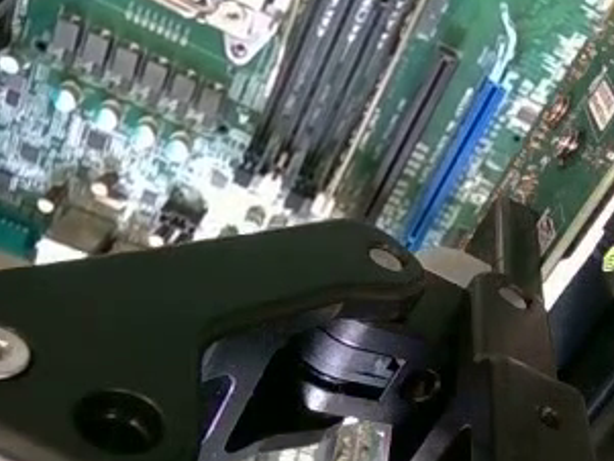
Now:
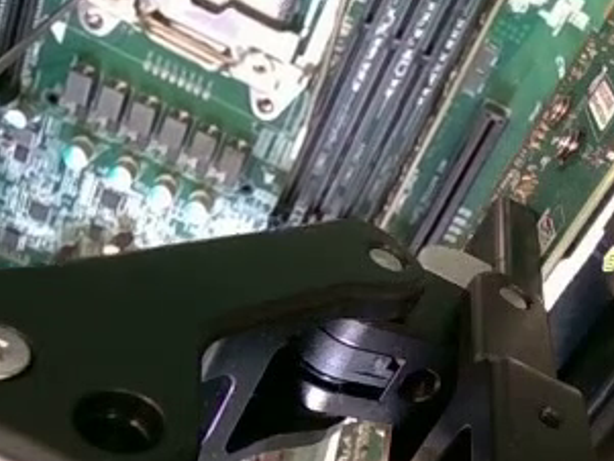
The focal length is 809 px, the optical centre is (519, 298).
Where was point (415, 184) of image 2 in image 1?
[376, 122]
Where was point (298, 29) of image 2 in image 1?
out of view
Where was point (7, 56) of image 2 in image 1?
out of view
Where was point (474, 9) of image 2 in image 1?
out of view
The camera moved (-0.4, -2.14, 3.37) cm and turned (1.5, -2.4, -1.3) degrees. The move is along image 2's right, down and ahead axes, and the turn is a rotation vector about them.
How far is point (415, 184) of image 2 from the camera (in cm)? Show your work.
In image 1: (376, 122)
Lens distortion: small
Without the rotation = (376, 122) rotated by (-1.5, 2.4, 1.3) degrees = (415, 142)
Shift in y = 142 − 184 = -42 px
Pixels from centre = 142 − 298 = -156 px
Depth = (focal length × move down − pixels from centre × move ahead) ÷ shift = (809 × (-2.14) − (-156) × 3.37) ÷ (-42) = (-1731.26 − (-525.72)) ÷ (-42) = -1205.54 ÷ (-42) = 28.7 cm
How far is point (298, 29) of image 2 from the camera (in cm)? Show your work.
In image 1: out of view, so can't triangulate
Depth by eye ≈ 25.0 cm
